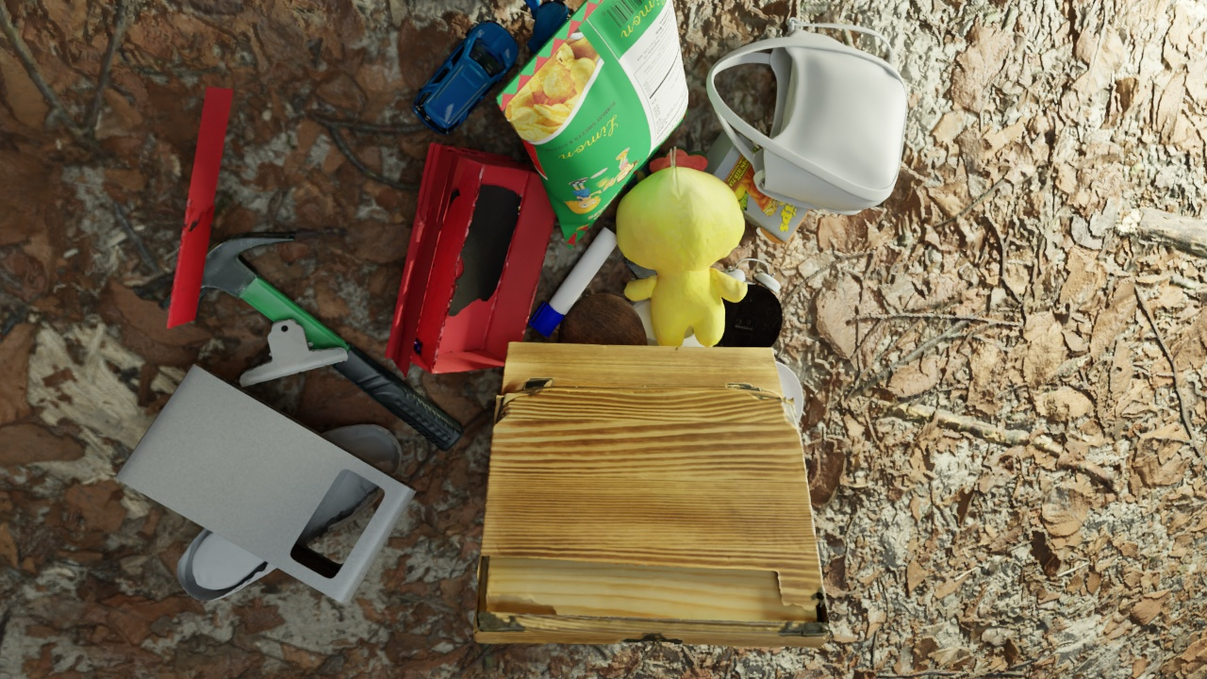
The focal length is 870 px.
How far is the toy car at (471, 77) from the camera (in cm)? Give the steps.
Edges: (505, 30), (424, 123)
Actual size ≈ 11.9 cm
Size in pixels = √((505 - 424)² + (123 - 30)²) = 123 px
Depth = focal length · actual size / size in pixels = 870 · 11.9 / 123 = 84.2 cm
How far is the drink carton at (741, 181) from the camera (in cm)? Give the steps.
Edges: (708, 151), (794, 232)
Actual size ≈ 13.1 cm
Size in pixels = √((794 - 708)² + (232 - 151)²) = 118 px
Depth = focal length · actual size / size in pixels = 870 · 13.1 / 118 = 96.6 cm
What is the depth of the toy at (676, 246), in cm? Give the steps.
Edges: (673, 149), (681, 345)
Actual size ≈ 20.4 cm
Size in pixels = √((681 - 673)² + (345 - 149)²) = 196 px
Depth = focal length · actual size / size in pixels = 870 · 20.4 / 196 = 90.6 cm
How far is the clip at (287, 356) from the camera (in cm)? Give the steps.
Edges: (239, 379), (347, 351)
Actual size ≈ 10.9 cm
Size in pixels = √((347 - 239)² + (379 - 351)²) = 112 px
Depth = focal length · actual size / size in pixels = 870 · 10.9 / 112 = 84.7 cm
